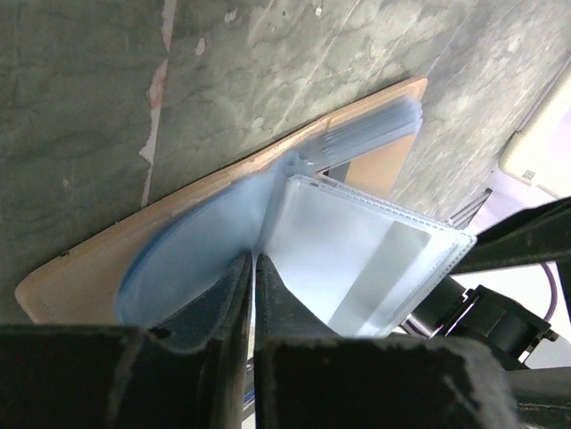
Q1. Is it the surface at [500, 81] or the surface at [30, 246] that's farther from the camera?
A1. The surface at [500, 81]

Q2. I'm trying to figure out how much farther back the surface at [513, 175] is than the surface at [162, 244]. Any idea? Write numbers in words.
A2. Fourteen inches

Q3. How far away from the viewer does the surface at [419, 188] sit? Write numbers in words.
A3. Eleven inches

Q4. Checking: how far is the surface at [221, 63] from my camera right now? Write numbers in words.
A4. Three inches

